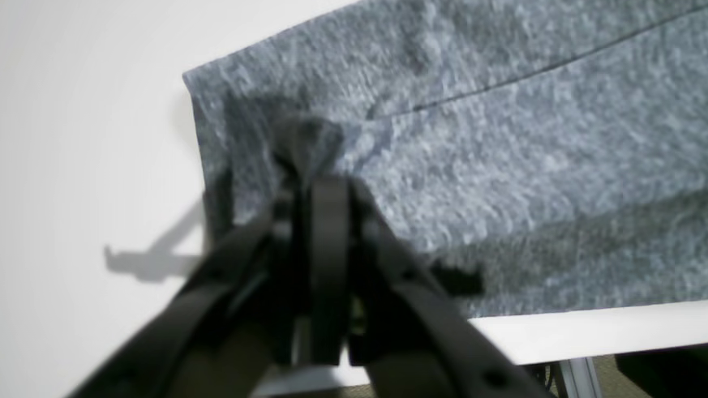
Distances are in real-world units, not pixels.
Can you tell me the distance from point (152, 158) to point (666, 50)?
23.3cm

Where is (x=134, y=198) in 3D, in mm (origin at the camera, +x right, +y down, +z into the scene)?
(-115, 0, 224)

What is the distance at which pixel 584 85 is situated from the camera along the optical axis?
195 millimetres

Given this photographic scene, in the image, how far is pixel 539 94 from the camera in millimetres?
197

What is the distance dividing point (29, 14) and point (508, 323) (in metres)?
0.290

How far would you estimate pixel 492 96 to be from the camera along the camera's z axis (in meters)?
0.199

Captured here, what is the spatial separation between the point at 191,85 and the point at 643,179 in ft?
0.665

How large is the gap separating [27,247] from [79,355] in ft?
0.220

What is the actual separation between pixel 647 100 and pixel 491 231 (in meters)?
0.081

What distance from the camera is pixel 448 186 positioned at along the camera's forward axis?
200mm

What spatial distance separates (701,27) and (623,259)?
95mm

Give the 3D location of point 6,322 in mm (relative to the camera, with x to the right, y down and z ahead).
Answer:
(-201, 71, 233)

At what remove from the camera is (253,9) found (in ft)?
0.706

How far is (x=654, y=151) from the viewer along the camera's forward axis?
0.189 metres

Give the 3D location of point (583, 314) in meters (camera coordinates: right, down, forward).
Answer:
(0.102, 0.052, 0.201)

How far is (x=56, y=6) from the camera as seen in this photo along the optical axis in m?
0.228

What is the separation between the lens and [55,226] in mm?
229

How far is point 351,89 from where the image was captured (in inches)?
8.20
